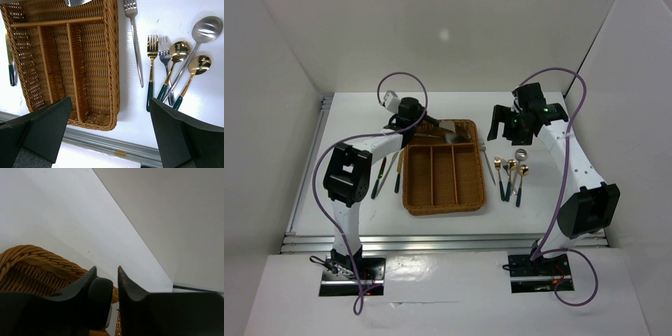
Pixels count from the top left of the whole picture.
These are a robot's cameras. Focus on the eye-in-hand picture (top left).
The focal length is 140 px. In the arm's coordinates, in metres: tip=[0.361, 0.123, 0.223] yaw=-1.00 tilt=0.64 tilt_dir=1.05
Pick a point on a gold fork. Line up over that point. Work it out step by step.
Gold fork: pixel (151, 66)
Where the gripper would land: (141, 66)
Gap right in the image ≈ 0.025 m
Gap up in the image ≈ 0.002 m
Image right, in the arm's axes = (cos(yaw), sin(yaw)) = (cos(-1.00), sin(-1.00)) = (0.540, -0.841)
Image up, in the arm's axes = (-sin(yaw), cos(yaw)) = (0.841, 0.540)
Move = gap right × image right + gap up × image up = 0.025 × (0.540, -0.841) + 0.002 × (0.841, 0.540) = (0.015, -0.020) m
New position = tip + move = (0.361, 0.123) + (0.015, -0.020) = (0.376, 0.103) m
Length of the move = √(0.015² + (-0.020)²) = 0.025 m
Lined up to begin with (within 0.02 m)? 0.025 ≥ 0.02, so no
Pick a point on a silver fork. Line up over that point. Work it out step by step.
Silver fork: pixel (135, 45)
Where the gripper would land: (141, 66)
Gap right in the image ≈ -0.017 m
Gap up in the image ≈ 0.049 m
Image right, in the arm's axes = (cos(yaw), sin(yaw)) = (cos(-1.00), sin(-1.00)) = (0.540, -0.841)
Image up, in the arm's axes = (-sin(yaw), cos(yaw)) = (0.841, 0.540)
Move = gap right × image right + gap up × image up = -0.017 × (0.540, -0.841) + 0.049 × (0.841, 0.540) = (0.032, 0.041) m
New position = tip + move = (0.361, 0.123) + (0.032, 0.041) = (0.393, 0.164) m
Length of the move = √(0.032² + 0.041²) = 0.052 m
Lined up to begin with (within 0.02 m)? 0.052 ≥ 0.02, so no
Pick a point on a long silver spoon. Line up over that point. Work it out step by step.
Long silver spoon: pixel (206, 28)
Where the gripper would land: (141, 66)
Gap right in the image ≈ 0.122 m
Gap up in the image ≈ 0.083 m
Image right, in the arm's axes = (cos(yaw), sin(yaw)) = (cos(-1.00), sin(-1.00)) = (0.540, -0.841)
Image up, in the arm's axes = (-sin(yaw), cos(yaw)) = (0.841, 0.540)
Move = gap right × image right + gap up × image up = 0.122 × (0.540, -0.841) + 0.083 × (0.841, 0.540) = (0.136, -0.058) m
New position = tip + move = (0.361, 0.123) + (0.136, -0.058) = (0.497, 0.065) m
Length of the move = √(0.136² + (-0.058)²) = 0.148 m
Lined up to begin with (within 0.02 m)? 0.148 ≥ 0.02, so no
